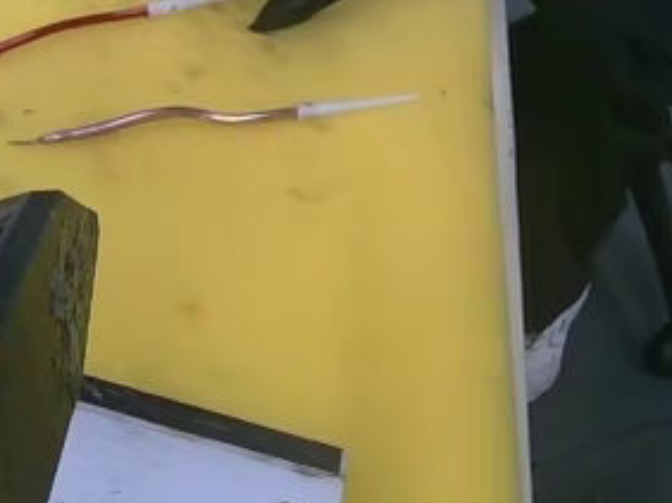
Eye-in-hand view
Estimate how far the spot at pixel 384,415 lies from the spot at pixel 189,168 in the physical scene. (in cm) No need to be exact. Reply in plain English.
Straight-line distance, the spot at pixel 189,168 to the spot at pixel 384,415: 9 cm.
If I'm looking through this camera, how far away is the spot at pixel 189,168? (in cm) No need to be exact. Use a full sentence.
The spot at pixel 189,168 is at a depth of 26 cm.
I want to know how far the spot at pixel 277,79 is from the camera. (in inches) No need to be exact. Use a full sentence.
The distance between the lens and the spot at pixel 277,79 is 12 in.
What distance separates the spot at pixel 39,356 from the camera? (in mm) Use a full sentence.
The spot at pixel 39,356 is at a depth of 80 mm.
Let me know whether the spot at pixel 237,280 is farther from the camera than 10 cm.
Yes.
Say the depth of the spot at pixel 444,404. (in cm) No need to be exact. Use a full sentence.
In camera coordinates, the spot at pixel 444,404 has a depth of 23 cm.
